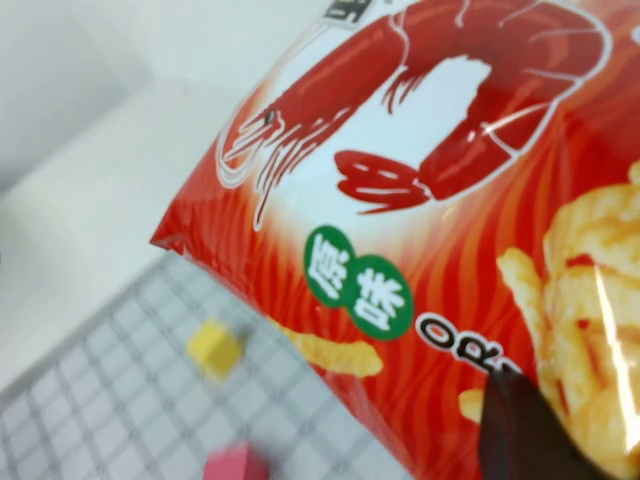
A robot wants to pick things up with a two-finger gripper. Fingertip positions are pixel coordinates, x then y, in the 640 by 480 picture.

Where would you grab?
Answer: [[196, 387], [240, 320]]

